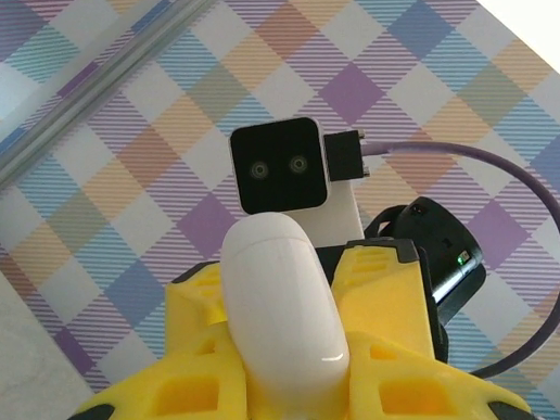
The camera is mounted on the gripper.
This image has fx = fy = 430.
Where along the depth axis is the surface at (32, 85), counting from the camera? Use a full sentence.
Along the camera's viewing axis, the surface at (32, 85) is 71.4 centimeters out.

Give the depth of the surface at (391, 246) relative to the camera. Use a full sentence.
The surface at (391, 246) appears at a camera distance of 15.4 centimeters.

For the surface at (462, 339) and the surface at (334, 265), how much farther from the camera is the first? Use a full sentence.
Compared with the surface at (334, 265), the surface at (462, 339) is farther from the lens by 53.2 centimeters.

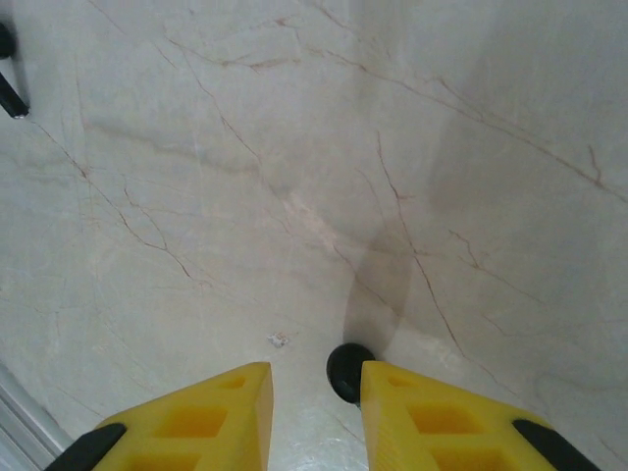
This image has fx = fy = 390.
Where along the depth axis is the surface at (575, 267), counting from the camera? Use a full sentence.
Along the camera's viewing axis, the surface at (575, 267) is 8.3 centimeters out.

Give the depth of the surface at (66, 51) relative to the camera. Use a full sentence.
The surface at (66, 51) appears at a camera distance of 11.8 centimeters.

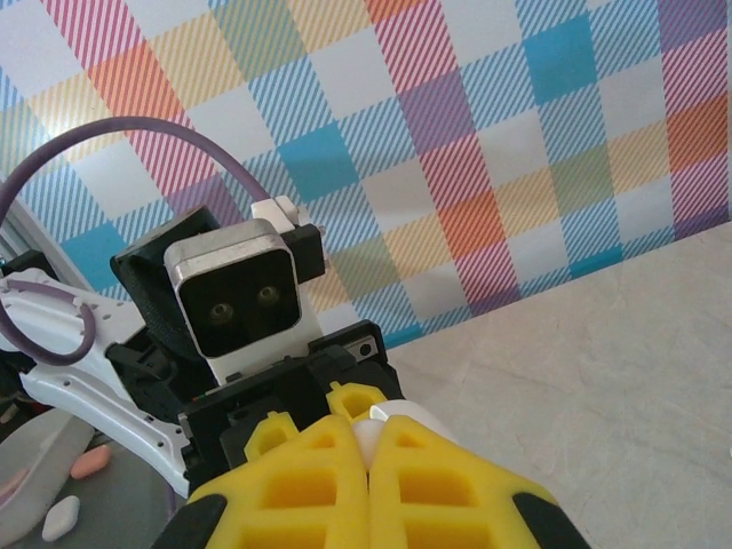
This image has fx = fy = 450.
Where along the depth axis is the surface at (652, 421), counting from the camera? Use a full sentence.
Along the camera's viewing axis, the surface at (652, 421) is 43.8 centimeters out.

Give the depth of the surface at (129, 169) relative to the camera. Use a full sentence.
The surface at (129, 169) appears at a camera distance of 60.4 centimeters.

